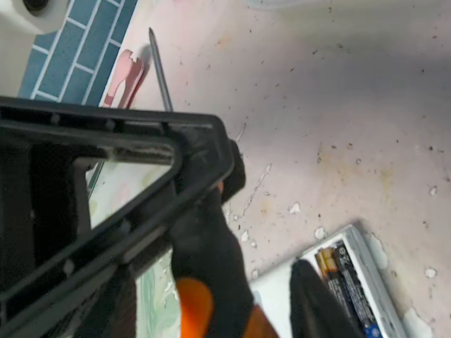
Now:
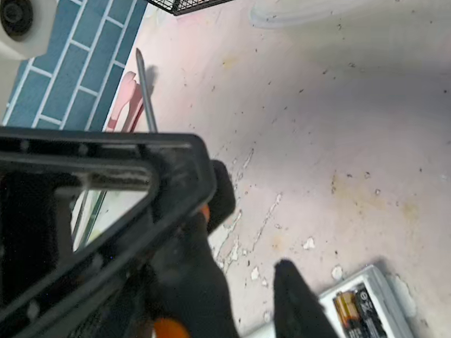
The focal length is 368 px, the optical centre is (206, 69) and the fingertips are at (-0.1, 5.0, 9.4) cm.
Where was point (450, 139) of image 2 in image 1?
[425, 113]
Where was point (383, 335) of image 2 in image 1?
[357, 284]
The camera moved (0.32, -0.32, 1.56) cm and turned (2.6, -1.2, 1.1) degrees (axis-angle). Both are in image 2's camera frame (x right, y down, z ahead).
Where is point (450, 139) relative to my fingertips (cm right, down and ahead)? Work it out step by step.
In image 1: (425, 113)
Lens distortion: small, but non-square pixels can throw off triangulation
Depth by eye ~ 18.6 cm
Right of the camera ~ 12.3 cm
Down from the camera ~ 3.2 cm
Offset = (right, down, depth) - fingertips = (12.3, 3.2, 18.6) - (-0.1, 5.0, 9.4) = (12.4, -1.8, 9.2) cm
Between the fingers? no
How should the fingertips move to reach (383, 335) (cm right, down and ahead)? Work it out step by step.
In image 1: (357, 284)
Lens distortion: small
Without the rotation = (357, 284) rotated by (-2.6, 1.2, -1.1) degrees = (375, 306)
Shift in y = 306 - 335 = -29 px
Pixels from centre = 306 - 69 = 237 px
Depth = (focal length * move down - pixels from centre * move ahead) / shift = (368 * (-0.32) - 237 * 1.56) / (-29) = (-117.76 - 369.72) / (-29) = -487.48 / (-29) = 16.8 cm
Right of the camera ~ 8.0 cm
Down from the camera ~ 11.3 cm
Offset = (right, down, depth) - fingertips = (8.0, 11.3, 16.8) - (-0.1, 5.0, 9.4) = (8.1, 6.3, 7.4) cm
Between the fingers? no
